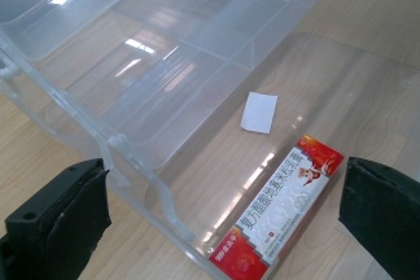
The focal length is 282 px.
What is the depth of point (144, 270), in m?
0.246
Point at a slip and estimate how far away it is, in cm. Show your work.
Pixel: (259, 111)
Edges: (244, 109), (273, 115)
Span in pixels = sqrt((273 - 244)**2 + (115 - 109)**2) = 30 px
Physical span ~ 3.1 cm
Depth = focal length * physical span / span in pixels = 282 * 3.1 / 30 = 29.1 cm
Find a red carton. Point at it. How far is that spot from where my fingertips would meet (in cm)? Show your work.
Where the fingertips would meet: at (218, 171), depth ~ 11.2 cm
Red carton: at (277, 214), depth ~ 22.0 cm
Ahead = object depth - fingertip depth = 22.0 - 11.2 = 10.8 cm
Right of the fingertips ~ 5.7 cm
Down from the fingertips ~ 4.0 cm
Straight-line distance = sqrt(ahead**2 + right**2 + down**2) = sqrt(10.8**2 + 5.7**2 + 4.0**2) = 12.9 cm
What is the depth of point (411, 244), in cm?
6.9
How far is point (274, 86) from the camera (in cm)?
32.1
